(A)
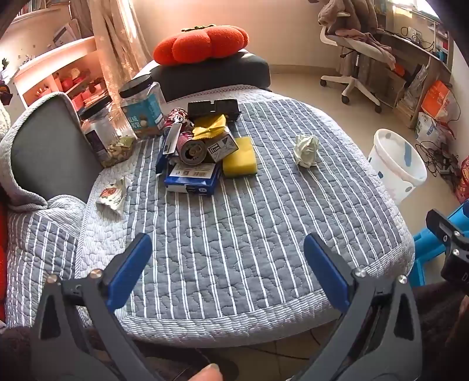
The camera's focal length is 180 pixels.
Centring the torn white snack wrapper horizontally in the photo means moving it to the left.
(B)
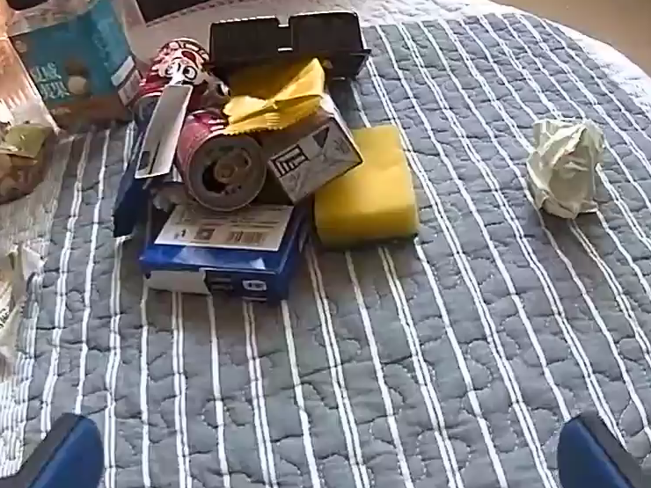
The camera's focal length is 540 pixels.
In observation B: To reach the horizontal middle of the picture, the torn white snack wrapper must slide left.
